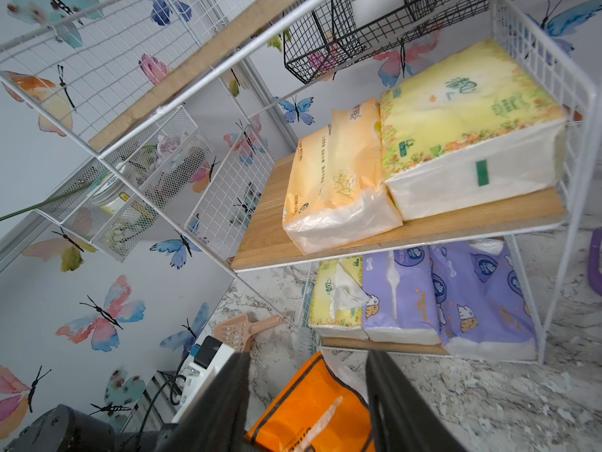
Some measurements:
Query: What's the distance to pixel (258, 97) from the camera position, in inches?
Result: about 30.8 inches
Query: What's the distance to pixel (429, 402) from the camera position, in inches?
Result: about 13.0 inches
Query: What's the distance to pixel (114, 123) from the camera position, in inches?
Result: about 7.0 inches
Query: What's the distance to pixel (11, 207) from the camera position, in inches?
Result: about 17.5 inches
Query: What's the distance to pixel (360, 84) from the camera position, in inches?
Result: about 24.7 inches
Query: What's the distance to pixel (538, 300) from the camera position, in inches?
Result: about 13.1 inches
